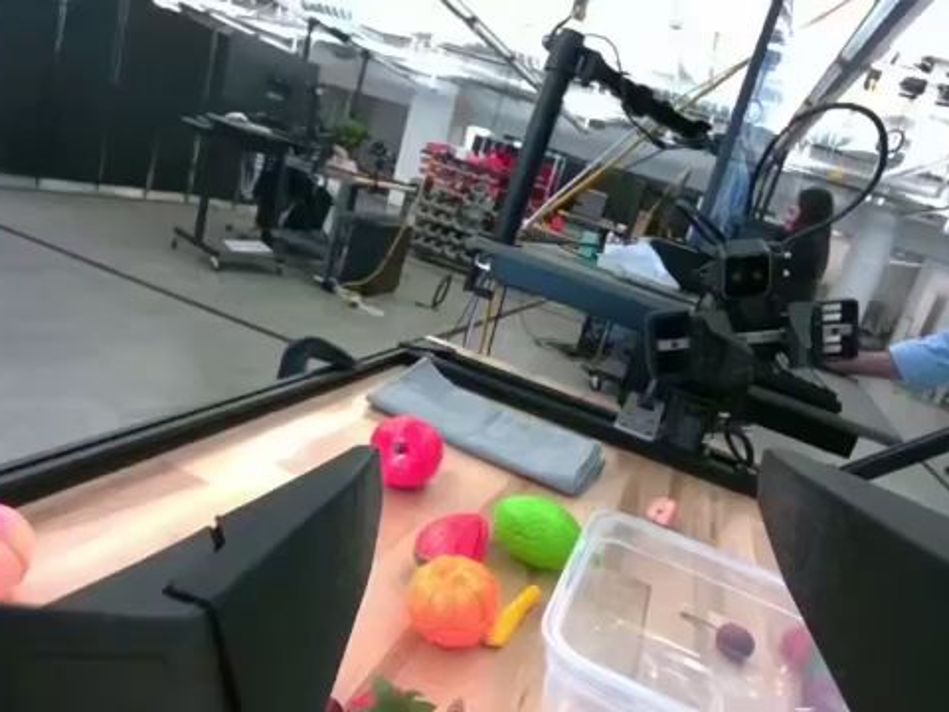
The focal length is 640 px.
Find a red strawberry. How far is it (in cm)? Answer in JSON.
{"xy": [455, 534], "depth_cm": 36.0}
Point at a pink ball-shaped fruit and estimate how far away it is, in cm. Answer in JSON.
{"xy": [406, 438], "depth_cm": 43.6}
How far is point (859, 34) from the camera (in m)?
2.681
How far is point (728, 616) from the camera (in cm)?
38.8
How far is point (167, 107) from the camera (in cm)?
396.7
